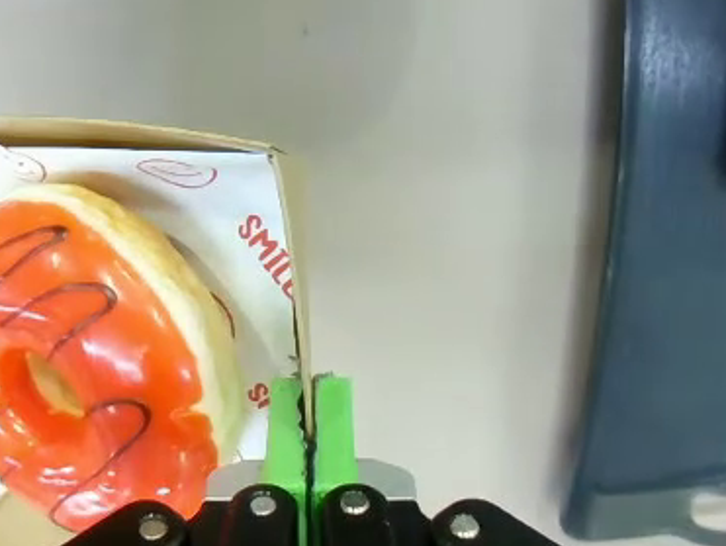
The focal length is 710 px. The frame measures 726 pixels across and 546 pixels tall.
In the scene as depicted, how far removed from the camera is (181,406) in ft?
0.470

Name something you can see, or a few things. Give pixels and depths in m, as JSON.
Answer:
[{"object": "red donut", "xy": [71, 353], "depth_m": 0.137}, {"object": "cardboard box", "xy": [259, 163], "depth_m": 0.138}]

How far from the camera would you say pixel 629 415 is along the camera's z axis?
41.3 cm

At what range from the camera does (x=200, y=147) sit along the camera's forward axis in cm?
13.8

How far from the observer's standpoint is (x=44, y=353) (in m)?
0.139

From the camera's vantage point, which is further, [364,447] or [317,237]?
[364,447]

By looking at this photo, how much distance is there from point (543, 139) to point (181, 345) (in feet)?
0.851

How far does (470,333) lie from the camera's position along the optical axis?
1.299ft

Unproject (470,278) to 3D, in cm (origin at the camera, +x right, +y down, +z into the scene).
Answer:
(5.8, 0.3, 38.2)

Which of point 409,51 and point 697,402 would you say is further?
point 697,402

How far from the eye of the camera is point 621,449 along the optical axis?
0.424 meters

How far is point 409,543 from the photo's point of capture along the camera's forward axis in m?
0.102

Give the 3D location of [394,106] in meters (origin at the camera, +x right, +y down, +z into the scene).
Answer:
(0.016, -0.082, 0.343)

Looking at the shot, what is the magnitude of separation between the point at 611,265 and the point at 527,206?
0.183 feet

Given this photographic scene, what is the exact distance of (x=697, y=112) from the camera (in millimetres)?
336

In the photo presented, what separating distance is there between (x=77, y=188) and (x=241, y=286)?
4.1 cm

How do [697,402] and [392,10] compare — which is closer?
[392,10]

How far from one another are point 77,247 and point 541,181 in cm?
27.3
